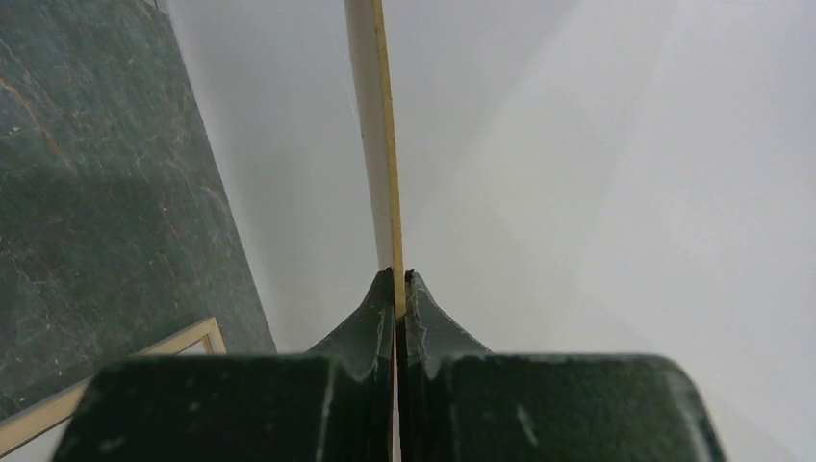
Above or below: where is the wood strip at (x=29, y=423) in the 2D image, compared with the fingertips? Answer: below
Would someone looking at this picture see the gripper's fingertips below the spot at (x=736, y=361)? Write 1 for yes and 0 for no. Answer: 0
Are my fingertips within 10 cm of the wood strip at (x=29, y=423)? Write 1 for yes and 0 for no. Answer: 0
